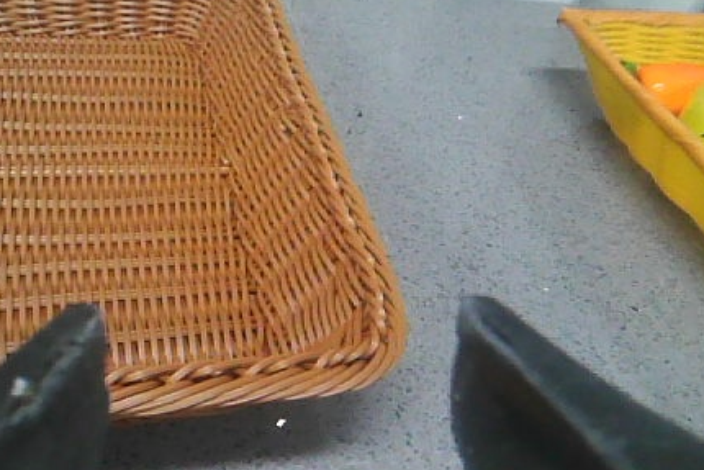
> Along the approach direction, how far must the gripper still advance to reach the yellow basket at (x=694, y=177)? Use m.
0.314 metres
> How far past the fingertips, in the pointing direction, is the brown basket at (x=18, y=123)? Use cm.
30.1 centimetres
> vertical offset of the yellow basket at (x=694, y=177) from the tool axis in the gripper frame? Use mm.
90 millimetres down
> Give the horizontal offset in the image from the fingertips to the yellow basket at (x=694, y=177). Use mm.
232 millimetres to the right
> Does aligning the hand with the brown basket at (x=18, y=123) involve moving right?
No
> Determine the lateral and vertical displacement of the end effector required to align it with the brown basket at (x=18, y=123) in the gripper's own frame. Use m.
0.129 metres to the left, then 0.054 metres down
